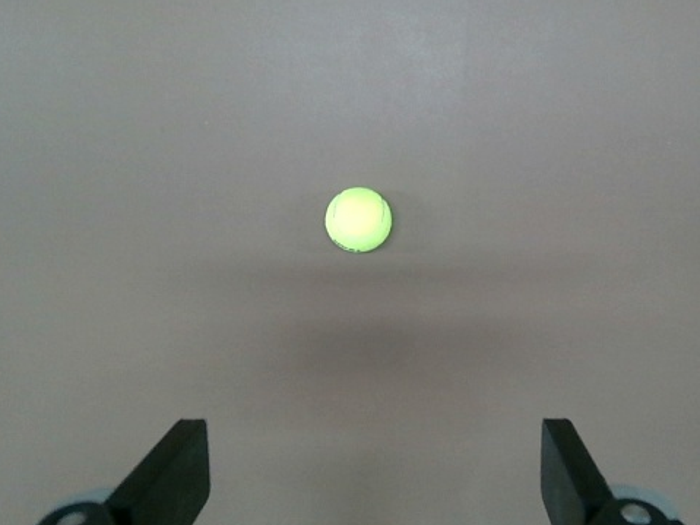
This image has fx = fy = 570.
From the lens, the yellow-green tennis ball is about 559 mm away.
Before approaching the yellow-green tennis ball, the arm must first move 45 mm left and 27 mm up.
